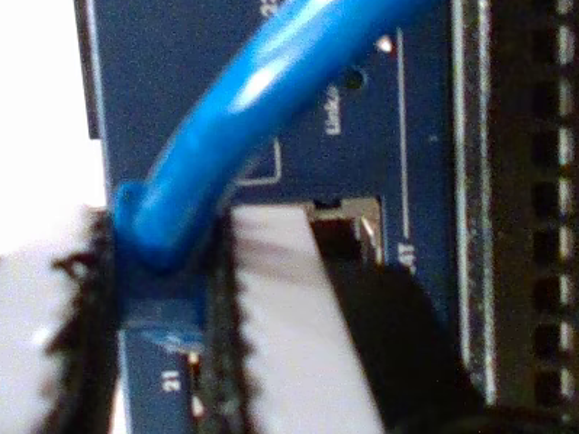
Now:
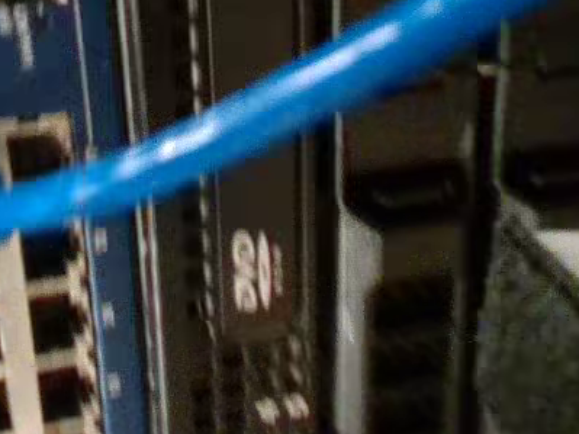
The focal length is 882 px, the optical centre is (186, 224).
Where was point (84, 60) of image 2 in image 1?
[405, 129]
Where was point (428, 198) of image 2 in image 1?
out of view
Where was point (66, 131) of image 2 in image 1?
[373, 217]
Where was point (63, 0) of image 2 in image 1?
[383, 54]
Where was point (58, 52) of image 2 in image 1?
[372, 120]
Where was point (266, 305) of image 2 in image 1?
out of view
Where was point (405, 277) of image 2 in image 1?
out of view
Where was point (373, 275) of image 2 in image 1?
out of view
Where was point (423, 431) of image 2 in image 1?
out of view
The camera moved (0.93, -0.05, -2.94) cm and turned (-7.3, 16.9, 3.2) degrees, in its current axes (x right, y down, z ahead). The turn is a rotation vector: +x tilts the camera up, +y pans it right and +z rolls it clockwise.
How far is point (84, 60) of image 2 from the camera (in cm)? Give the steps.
Match in image 1: (405, 129)
Lens distortion: small
Corrected for the turn = (405, 129) rotated by (7.3, -16.9, -3.2) degrees = (133, 12)
Shift in x = 133 - 84 = 49 px
Pixels from centre = 133 - 186 = -53 px
Depth = (focal length * move right - pixels from centre * move ahead) / shift = (882 * 0.93 - (-53) * (-2.94)) / 49 = (820.26 - 155.82) / 49 = 664.44 / 49 = 13.6 cm
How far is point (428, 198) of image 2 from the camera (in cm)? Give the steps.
Match in image 1: out of view, so can't triangulate
Depth ≈ 14.8 cm
